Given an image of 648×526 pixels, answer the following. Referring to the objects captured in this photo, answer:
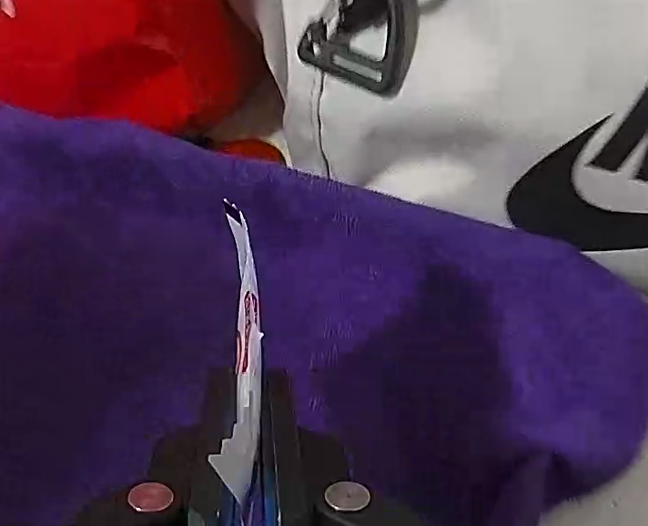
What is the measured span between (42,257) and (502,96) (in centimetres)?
18.2

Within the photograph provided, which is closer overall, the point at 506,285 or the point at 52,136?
the point at 506,285

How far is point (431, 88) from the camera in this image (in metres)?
0.154

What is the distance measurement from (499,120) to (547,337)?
63mm

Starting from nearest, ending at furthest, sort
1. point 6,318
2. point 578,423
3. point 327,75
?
1. point 578,423
2. point 327,75
3. point 6,318

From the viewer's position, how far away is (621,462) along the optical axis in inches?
5.17

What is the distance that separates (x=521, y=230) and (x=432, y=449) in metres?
0.073

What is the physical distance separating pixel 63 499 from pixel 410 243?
0.462 feet

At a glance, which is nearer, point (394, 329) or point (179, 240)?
point (394, 329)

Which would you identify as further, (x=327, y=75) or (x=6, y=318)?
(x=6, y=318)

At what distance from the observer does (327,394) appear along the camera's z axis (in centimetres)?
17.6

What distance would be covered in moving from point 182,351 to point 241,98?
116 millimetres

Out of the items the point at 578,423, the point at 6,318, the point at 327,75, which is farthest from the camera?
the point at 6,318

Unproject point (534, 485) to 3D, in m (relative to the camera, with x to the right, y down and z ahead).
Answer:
(0.056, 0.057, 0.130)

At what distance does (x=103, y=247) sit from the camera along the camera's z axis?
0.684 feet

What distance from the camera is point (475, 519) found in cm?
14.4

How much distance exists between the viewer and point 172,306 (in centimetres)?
19.4

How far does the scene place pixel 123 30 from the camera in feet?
0.597

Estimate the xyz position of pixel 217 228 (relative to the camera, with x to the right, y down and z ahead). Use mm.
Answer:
(-39, -12, 203)

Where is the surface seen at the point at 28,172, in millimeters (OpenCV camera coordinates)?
(-126, -39, 215)

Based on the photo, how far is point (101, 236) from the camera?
0.211m

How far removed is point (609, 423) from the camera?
0.443 ft

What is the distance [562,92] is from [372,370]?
0.338 feet
